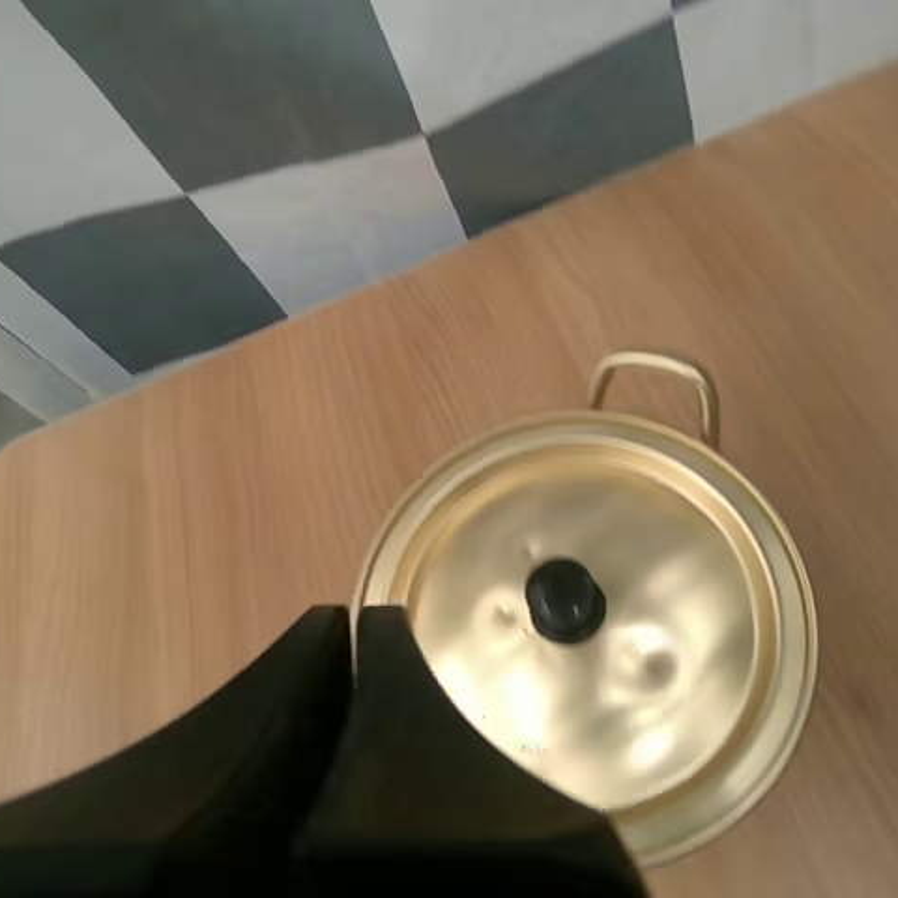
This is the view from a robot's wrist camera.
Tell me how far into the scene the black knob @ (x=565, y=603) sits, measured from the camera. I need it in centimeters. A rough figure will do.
25
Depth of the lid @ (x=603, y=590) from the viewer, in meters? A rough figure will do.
0.27
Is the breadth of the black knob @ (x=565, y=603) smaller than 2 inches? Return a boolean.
true
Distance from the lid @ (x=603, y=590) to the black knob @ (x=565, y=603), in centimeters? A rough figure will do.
3
